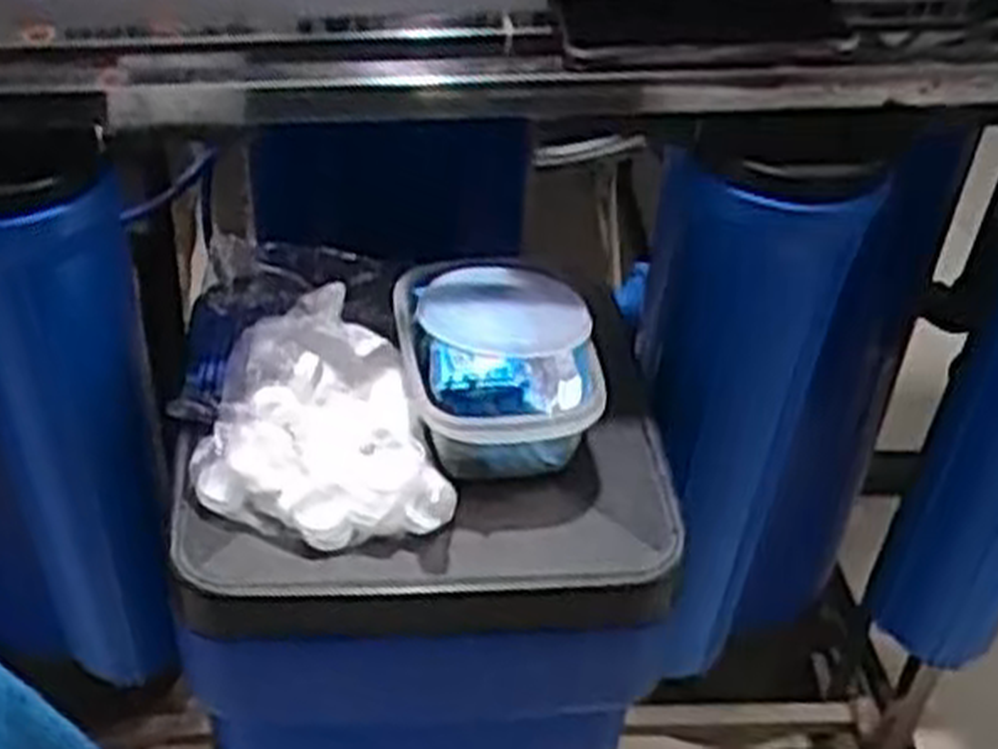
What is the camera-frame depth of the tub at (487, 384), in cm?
84.2
